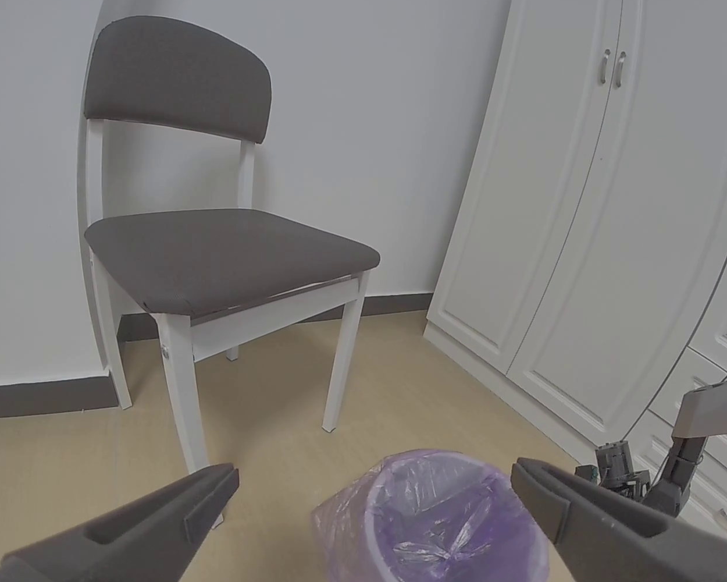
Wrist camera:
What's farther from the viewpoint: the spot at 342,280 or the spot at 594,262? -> The spot at 594,262.
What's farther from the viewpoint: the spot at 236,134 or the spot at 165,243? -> The spot at 236,134.
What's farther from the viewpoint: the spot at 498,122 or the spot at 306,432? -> The spot at 498,122.
